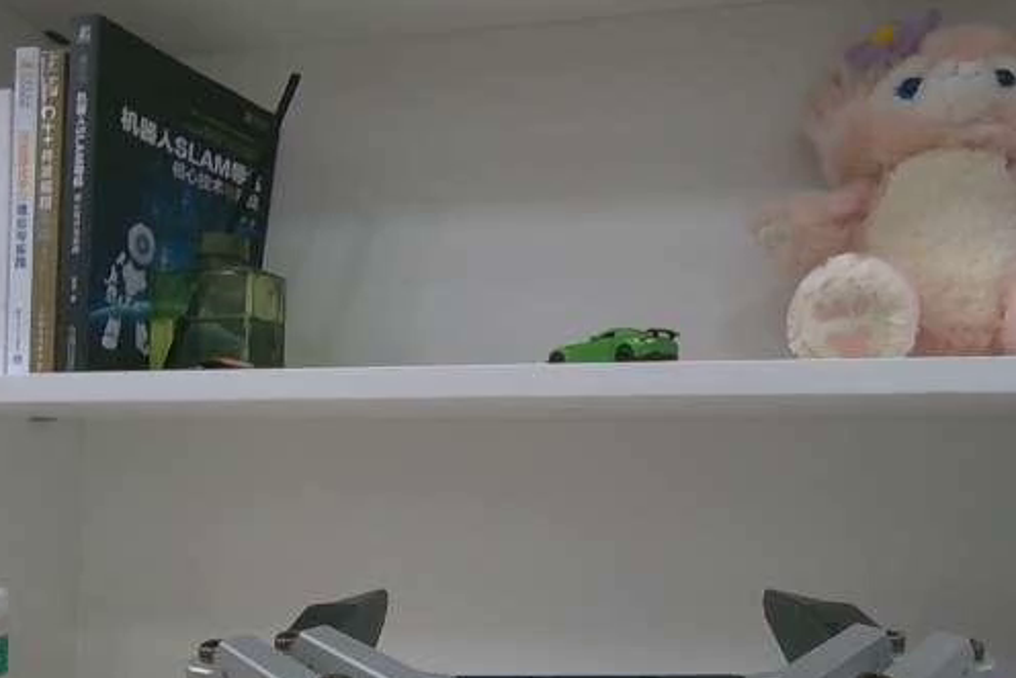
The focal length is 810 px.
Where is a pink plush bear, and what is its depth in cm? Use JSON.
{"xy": [957, 236], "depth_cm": 48.6}
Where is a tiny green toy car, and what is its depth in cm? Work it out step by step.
Pixel: (621, 343)
Edge pixels: (566, 345), (676, 345)
Span in the image = 676 − 566 = 110 px
True span ≈ 6.6 cm
Depth = focal length × true span / span in the image = 810 × 6.6 / 110 = 48.6 cm
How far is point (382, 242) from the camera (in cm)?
70.4
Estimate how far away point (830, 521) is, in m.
0.627
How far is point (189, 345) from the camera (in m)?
0.601
